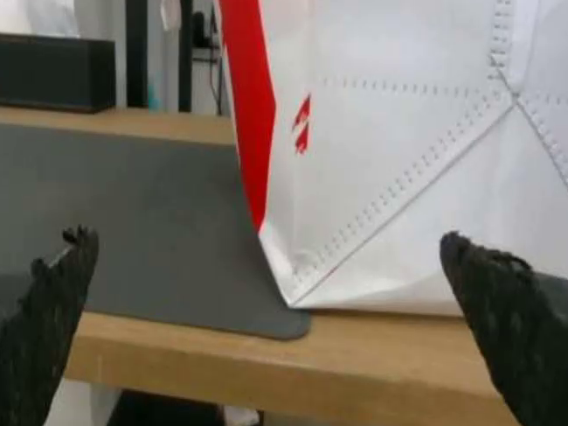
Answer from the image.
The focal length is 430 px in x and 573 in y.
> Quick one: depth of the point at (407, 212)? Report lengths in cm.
about 24.0 cm
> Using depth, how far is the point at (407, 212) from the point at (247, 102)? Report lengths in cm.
about 10.6 cm
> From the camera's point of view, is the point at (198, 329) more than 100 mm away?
yep
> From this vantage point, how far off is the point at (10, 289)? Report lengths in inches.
about 3.3 in
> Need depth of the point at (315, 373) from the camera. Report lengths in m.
about 0.217 m
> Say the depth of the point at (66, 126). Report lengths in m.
about 0.626 m
